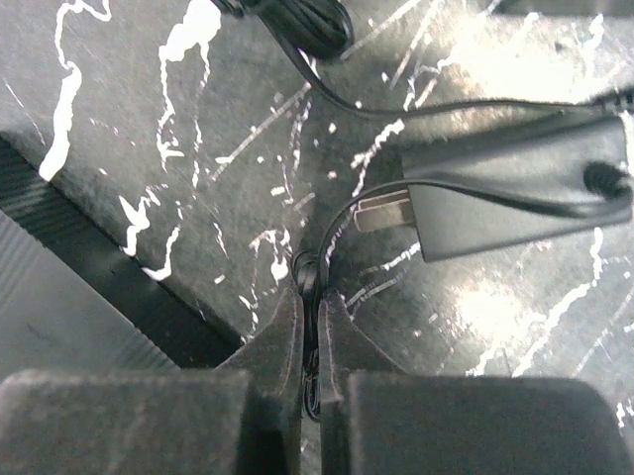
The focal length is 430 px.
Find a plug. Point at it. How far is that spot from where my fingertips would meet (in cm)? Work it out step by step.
Where the fingertips would meet: at (313, 297), depth ≈ 14.9 cm
Plug: at (553, 158), depth ≈ 11.3 cm
Ahead = object depth − fingertip depth = 11.3 − 14.9 = -3.6 cm
Right of the fingertips ≈ 6.4 cm
Down from the fingertips ≈ -4.1 cm
Straight-line distance = √(ahead² + right² + down²) = √((-3.6)² + 6.4² + (-4.1)²) = 8.4 cm
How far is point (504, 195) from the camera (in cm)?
11.7
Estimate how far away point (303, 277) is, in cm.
14.3
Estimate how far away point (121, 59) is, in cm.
14.1
